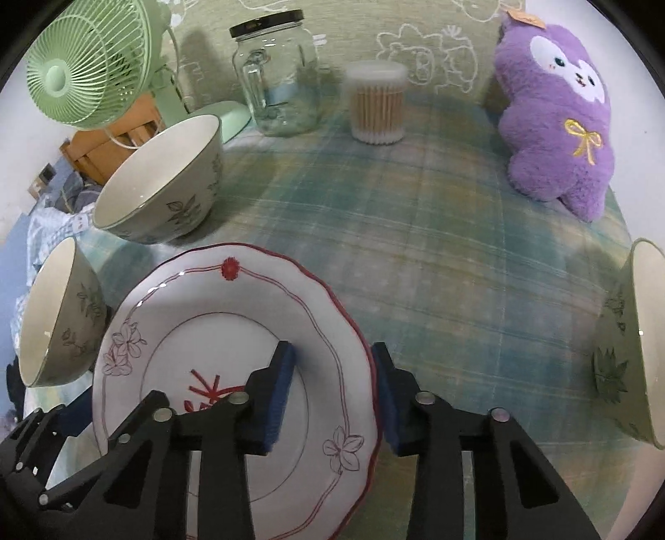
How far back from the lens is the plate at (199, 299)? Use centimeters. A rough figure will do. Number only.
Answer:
14
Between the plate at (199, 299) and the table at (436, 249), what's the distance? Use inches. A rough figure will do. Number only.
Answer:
6
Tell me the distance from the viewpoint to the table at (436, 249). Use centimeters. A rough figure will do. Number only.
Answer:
15
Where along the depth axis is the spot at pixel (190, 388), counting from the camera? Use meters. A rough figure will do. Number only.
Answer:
0.12
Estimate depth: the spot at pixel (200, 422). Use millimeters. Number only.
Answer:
65
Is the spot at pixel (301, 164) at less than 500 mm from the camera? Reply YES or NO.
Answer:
YES
